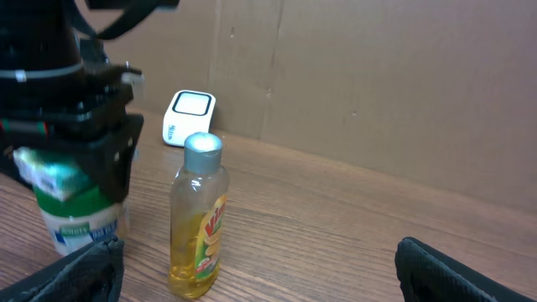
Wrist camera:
depth from camera for the yellow bottle
[inches]
8.8 inches

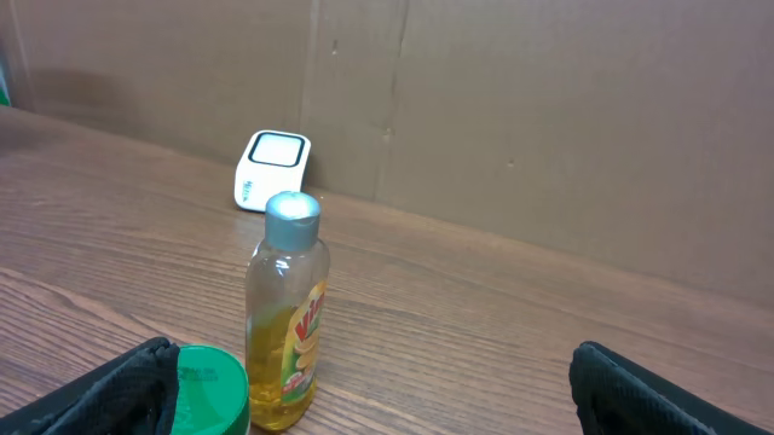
depth from camera for the white barcode scanner
[inches]
21.7 inches

